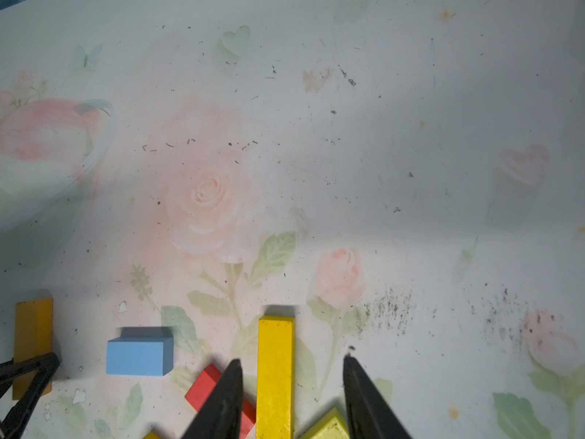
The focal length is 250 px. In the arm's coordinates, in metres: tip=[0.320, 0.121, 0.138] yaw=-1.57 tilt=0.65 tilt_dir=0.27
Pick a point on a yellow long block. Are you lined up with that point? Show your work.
Yellow long block: at (277, 328)
Spot straight below the gripper: (314, 310)
Gap right in the picture ≈ -0.030 m
Gap up in the picture ≈ -0.012 m
Picture right, in the arm's axes = (cos(yaw), sin(yaw)) = (cos(-1.57), sin(-1.57)) = (0.001, -1.000)
Picture up, in the arm's axes = (-sin(yaw), cos(yaw)) = (1.000, 0.001)
Move = gap right · picture right + gap up · picture up = -0.030 · (0.001, -1.000) + (-0.012) · (1.000, 0.001) = (-0.012, 0.030) m
New position = tip + move = (0.320, 0.121) + (-0.012, 0.030) = (0.308, 0.151) m
Distance to move = √((-0.012)² + 0.030²) = 0.032 m
Lined up (within 0.02 m)? 0.032 ≥ 0.02, so no
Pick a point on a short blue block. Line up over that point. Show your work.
Short blue block: at (138, 355)
Spot straight below the gripper: (314, 310)
Gap right in the picture ≈ -0.162 m
Gap up in the picture ≈ -0.040 m
Picture right, in the arm's axes = (cos(yaw), sin(yaw)) = (cos(-1.57), sin(-1.57)) = (0.001, -1.000)
Picture up, in the arm's axes = (-sin(yaw), cos(yaw)) = (1.000, 0.001)
Move = gap right · picture right + gap up · picture up = -0.162 · (0.001, -1.000) + (-0.040) · (1.000, 0.001) = (-0.040, 0.162) m
New position = tip + move = (0.320, 0.121) + (-0.040, 0.162) = (0.280, 0.283) m
Distance to move = √((-0.040)² + 0.162²) = 0.167 m
Lined up already (within 0.02 m)? 0.167 ≥ 0.02, so no
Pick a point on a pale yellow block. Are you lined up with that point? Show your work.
Pale yellow block: at (331, 424)
Spot straight below the gripper: (314, 310)
Gap right in the picture ≈ 0.013 m
Gap up in the picture ≈ -0.078 m
Picture right, in the arm's axes = (cos(yaw), sin(yaw)) = (cos(-1.57), sin(-1.57)) = (0.001, -1.000)
Picture up, in the arm's axes = (-sin(yaw), cos(yaw)) = (1.000, 0.001)
Move = gap right · picture right + gap up · picture up = 0.013 · (0.001, -1.000) + (-0.078) · (1.000, 0.001) = (-0.078, -0.013) m
New position = tip + move = (0.320, 0.121) + (-0.078, -0.013) = (0.242, 0.108) m
Distance to move = √((-0.078)² + (-0.013)²) = 0.079 m
Lined up (within 0.02 m)? 0.079 ≥ 0.02, so no
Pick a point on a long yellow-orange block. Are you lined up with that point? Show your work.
Long yellow-orange block: at (33, 313)
Spot straight below the gripper: (314, 310)
Gap right in the picture ≈ -0.290 m
Gap up in the picture ≈ -0.009 m
Picture right, in the arm's axes = (cos(yaw), sin(yaw)) = (cos(-1.57), sin(-1.57)) = (0.001, -1.000)
Picture up, in the arm's axes = (-sin(yaw), cos(yaw)) = (1.000, 0.001)
Move = gap right · picture right + gap up · picture up = -0.290 · (0.001, -1.000) + (-0.009) · (1.000, 0.001) = (-0.009, 0.290) m
New position = tip + move = (0.320, 0.121) + (-0.009, 0.290) = (0.311, 0.411) m
Distance to move = √((-0.009)² + 0.290²) = 0.290 m
Lined up (within 0.02 m)? 0.290 ≥ 0.02, so no
